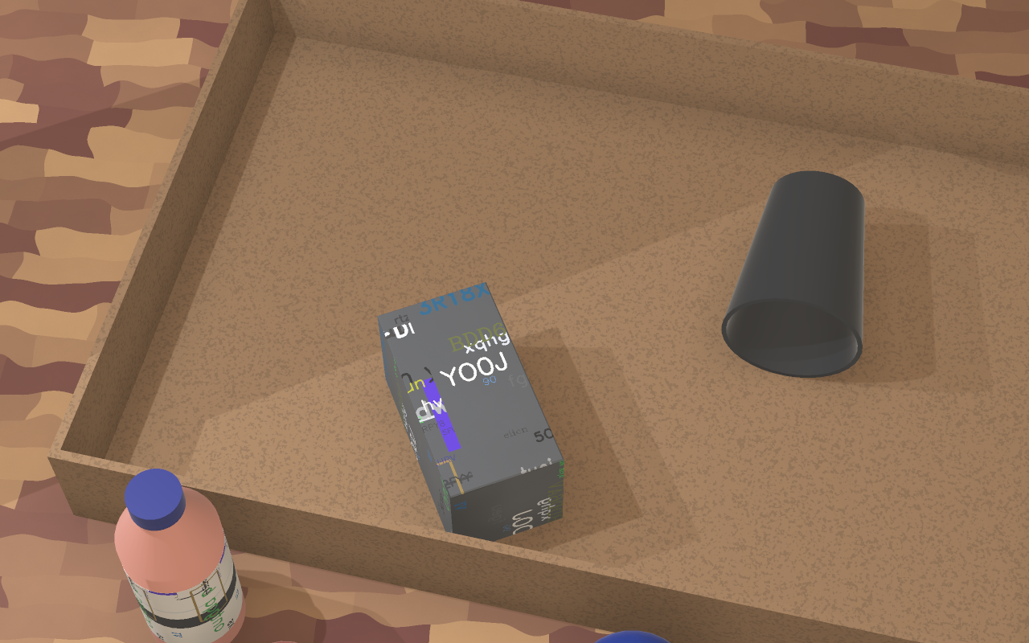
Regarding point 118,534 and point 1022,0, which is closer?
point 118,534

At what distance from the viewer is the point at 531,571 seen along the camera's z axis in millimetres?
1058

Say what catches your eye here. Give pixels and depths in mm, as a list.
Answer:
- box [472, 415]: 1091 mm

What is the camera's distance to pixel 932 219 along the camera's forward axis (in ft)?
4.118

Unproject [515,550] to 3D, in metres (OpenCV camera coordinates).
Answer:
(0.001, 0.128, 1.048)

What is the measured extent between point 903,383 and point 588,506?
0.715 ft

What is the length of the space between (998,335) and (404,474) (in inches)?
15.35

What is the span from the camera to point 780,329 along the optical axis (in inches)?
47.28

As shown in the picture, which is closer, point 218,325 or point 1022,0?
point 218,325

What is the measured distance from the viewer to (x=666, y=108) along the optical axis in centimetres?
130.8

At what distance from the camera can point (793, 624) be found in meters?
1.036

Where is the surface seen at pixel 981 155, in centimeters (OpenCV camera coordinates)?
(31.7, -11.3, 127.9)

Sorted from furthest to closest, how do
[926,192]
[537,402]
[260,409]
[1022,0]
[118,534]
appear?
[1022,0] > [926,192] > [260,409] > [537,402] > [118,534]

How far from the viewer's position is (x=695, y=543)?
3.703 ft

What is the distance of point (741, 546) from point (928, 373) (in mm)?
174

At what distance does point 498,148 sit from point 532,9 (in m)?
0.098

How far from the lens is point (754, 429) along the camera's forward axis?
1170 mm

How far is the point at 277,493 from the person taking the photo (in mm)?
1149
